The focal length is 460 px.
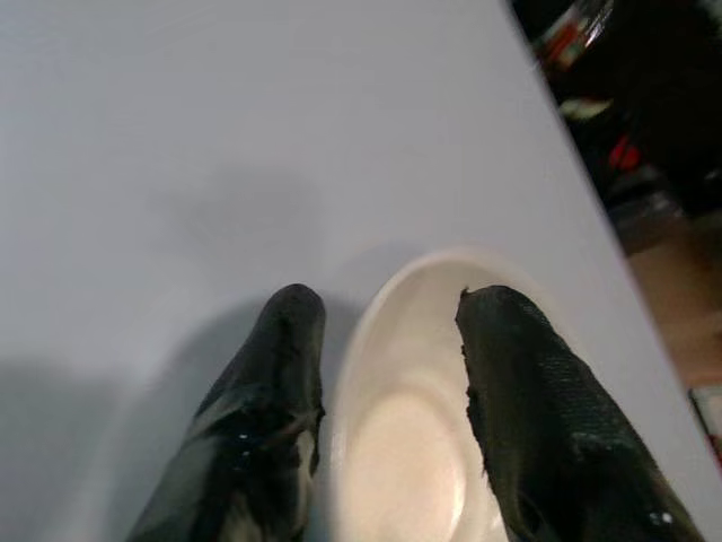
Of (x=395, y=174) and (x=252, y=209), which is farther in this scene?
(x=395, y=174)

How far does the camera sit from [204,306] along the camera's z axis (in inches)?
6.23

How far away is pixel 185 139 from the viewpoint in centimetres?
17.9

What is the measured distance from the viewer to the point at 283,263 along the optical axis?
0.605 ft

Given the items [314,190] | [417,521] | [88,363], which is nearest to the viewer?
[88,363]

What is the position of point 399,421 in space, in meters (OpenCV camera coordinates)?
(0.015, 0.061, 0.180)

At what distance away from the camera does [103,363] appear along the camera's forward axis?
0.439 ft

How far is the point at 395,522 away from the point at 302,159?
0.155 meters

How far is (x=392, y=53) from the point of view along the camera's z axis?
0.293 meters

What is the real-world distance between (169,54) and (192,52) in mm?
11

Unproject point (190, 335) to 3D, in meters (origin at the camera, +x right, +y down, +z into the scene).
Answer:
(-0.057, 0.023, 0.152)

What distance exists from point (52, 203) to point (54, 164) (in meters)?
0.014

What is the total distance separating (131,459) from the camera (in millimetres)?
129

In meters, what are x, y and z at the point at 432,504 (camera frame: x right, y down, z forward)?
(0.028, 0.093, 0.177)

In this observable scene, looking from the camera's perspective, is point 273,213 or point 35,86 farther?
point 273,213

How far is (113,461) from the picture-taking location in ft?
0.415

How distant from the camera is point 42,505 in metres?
0.115

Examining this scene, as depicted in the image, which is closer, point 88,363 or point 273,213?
point 88,363

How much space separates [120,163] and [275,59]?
10.3 cm

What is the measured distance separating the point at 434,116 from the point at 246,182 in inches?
6.22

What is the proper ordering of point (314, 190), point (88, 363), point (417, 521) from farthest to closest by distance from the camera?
point (314, 190), point (417, 521), point (88, 363)

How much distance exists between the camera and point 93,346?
0.134 meters

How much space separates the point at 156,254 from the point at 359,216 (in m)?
0.097
